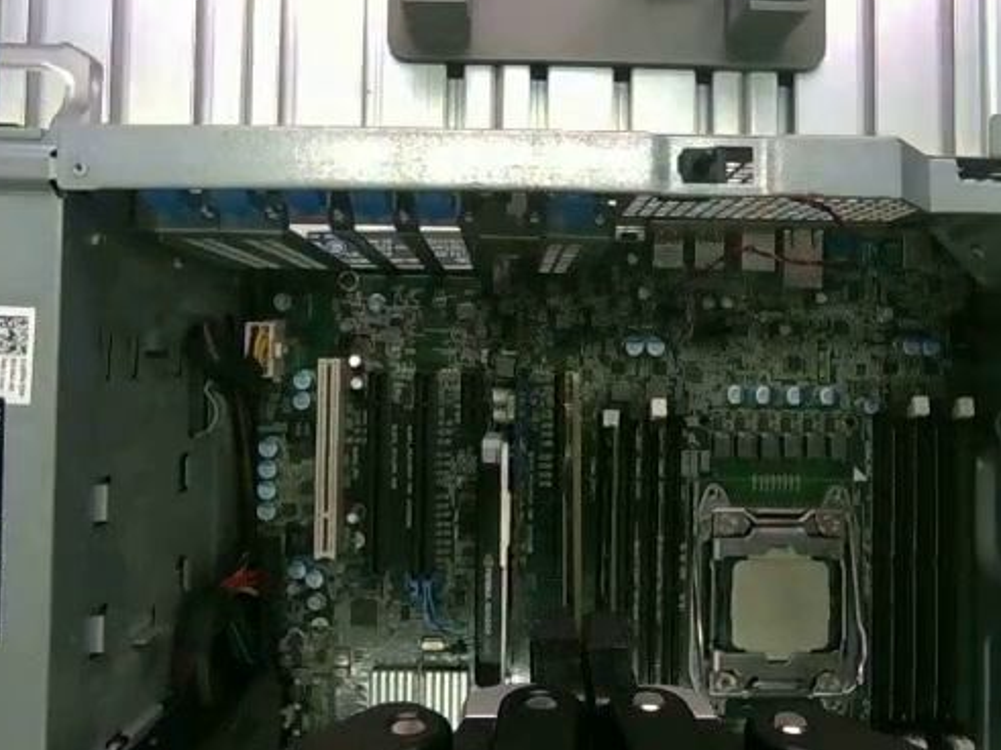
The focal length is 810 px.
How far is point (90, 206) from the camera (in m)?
0.225
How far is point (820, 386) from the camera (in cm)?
35.8
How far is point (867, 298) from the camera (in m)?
0.365
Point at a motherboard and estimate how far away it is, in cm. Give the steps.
Position in the image: (633, 437)
Opposite edges: (255, 492), (876, 469)
Span in the image = √((876 − 255)² + (492 − 469)²) = 621 px
Actual span ≈ 27.5 cm
Depth = focal length × actual span / span in the image = 810 × 27.5 / 621 = 35.9 cm
